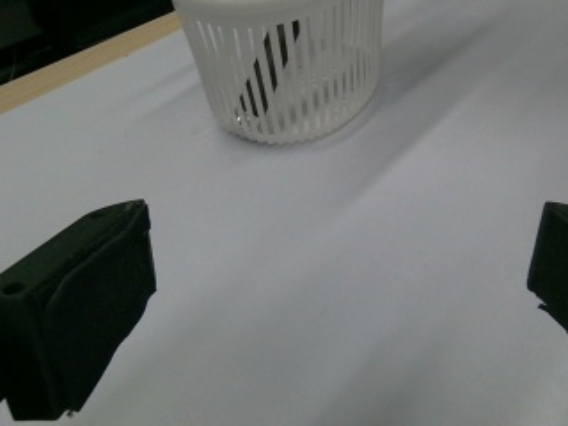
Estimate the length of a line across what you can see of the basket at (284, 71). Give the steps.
Real size ≈ 11.6 cm
Opposite edges: (199, 72), (378, 72)
Apparent size = 378 - 199 = 179 px
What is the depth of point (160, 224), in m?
0.21
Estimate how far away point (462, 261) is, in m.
0.18
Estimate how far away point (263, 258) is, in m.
0.19
